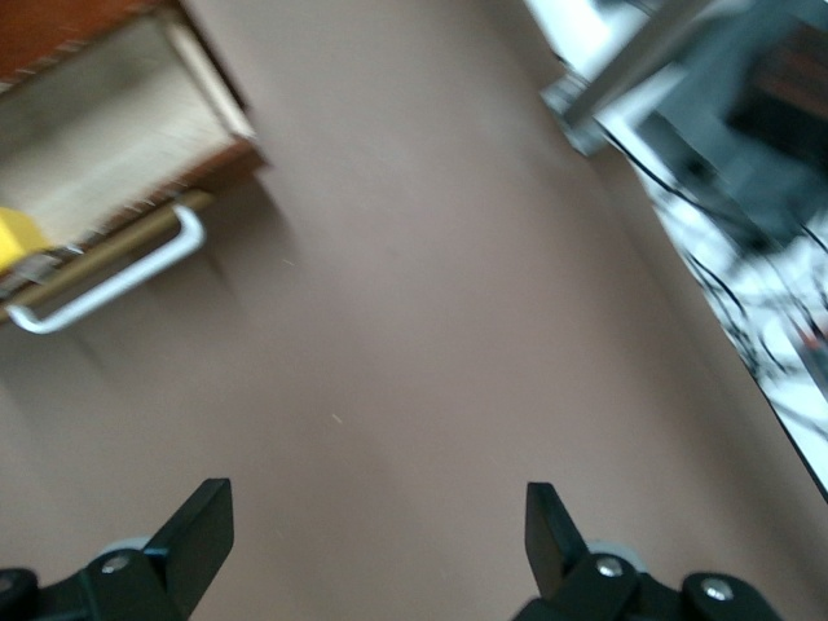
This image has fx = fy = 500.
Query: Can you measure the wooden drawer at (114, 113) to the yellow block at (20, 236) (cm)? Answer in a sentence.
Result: That's roughly 13.4 centimetres.
